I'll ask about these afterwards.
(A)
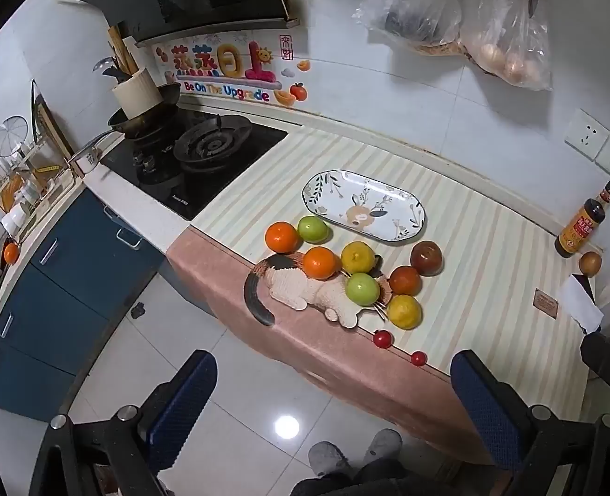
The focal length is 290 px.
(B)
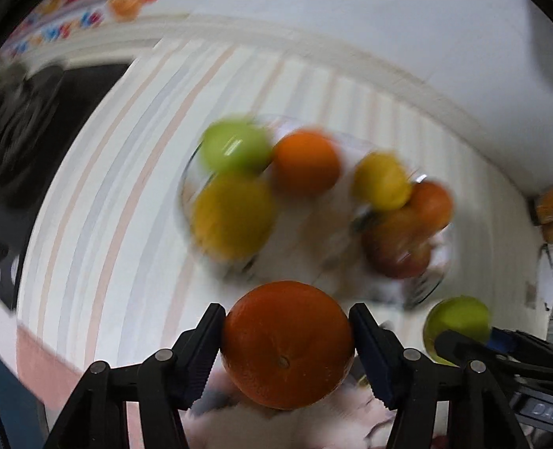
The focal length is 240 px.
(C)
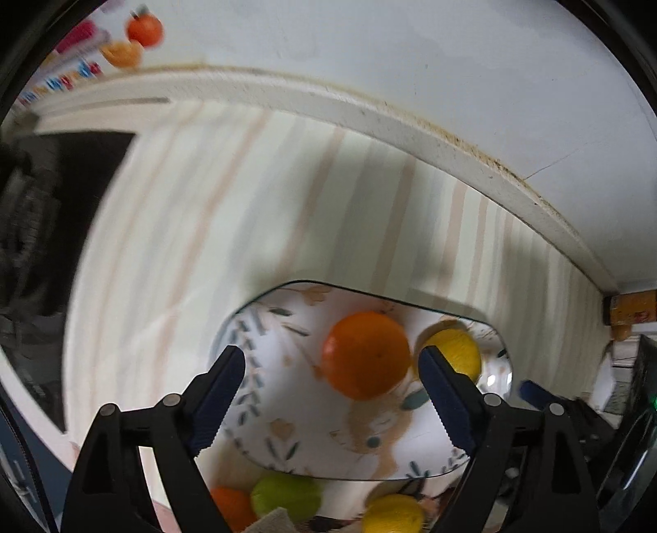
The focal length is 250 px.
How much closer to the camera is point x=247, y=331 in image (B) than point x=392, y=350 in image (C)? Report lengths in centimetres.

7.0

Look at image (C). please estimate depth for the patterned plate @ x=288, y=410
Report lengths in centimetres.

18.7

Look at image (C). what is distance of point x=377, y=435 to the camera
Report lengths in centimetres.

19.3

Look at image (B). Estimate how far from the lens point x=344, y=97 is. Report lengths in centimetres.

29.2

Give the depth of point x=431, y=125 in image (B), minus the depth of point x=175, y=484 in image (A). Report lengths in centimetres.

-56.9

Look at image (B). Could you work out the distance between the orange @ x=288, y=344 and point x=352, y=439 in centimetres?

22.0

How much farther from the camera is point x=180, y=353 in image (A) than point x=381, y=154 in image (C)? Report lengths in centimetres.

102.3

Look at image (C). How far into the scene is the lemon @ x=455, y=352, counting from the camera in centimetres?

16.1

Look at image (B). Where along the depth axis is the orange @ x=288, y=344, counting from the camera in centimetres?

8.6

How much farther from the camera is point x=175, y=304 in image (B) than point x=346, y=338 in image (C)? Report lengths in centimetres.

4.2

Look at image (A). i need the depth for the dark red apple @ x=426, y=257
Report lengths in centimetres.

49.3

